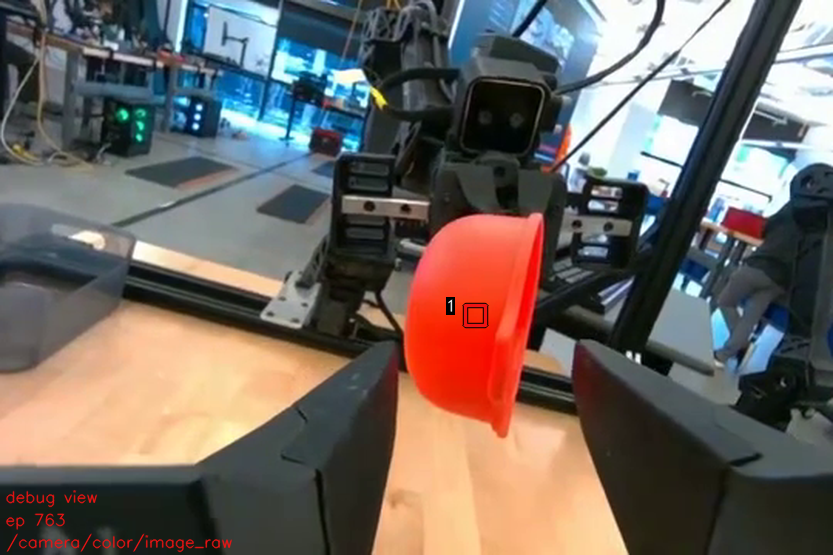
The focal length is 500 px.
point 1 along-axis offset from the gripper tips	7 mm
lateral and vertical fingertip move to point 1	left 1 mm; up 10 mm
